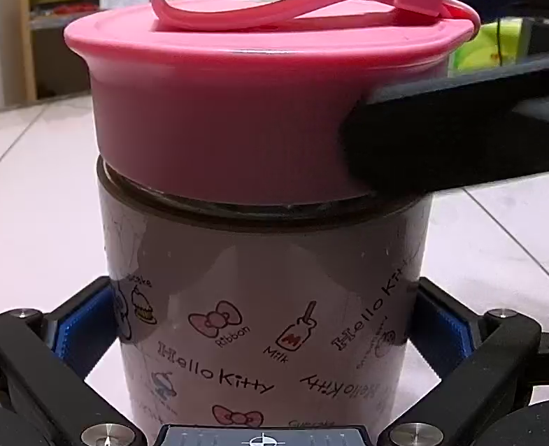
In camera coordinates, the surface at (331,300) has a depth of 9.6 centimetres.
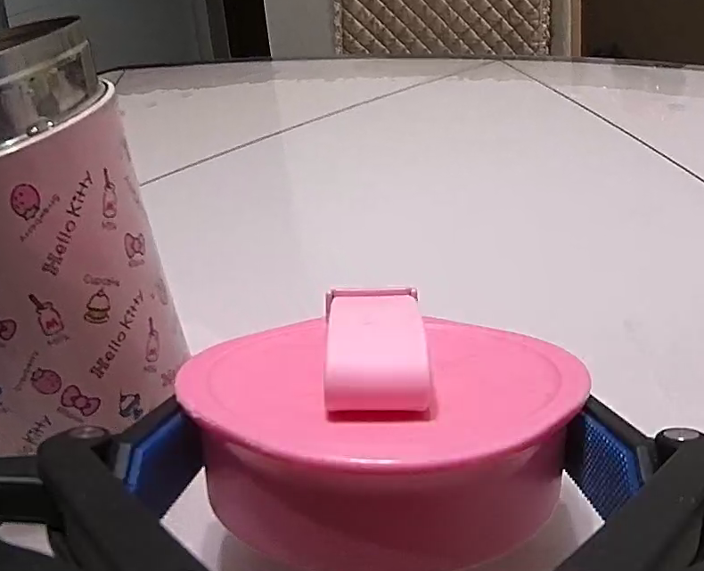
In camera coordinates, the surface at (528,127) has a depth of 41.1 centimetres.
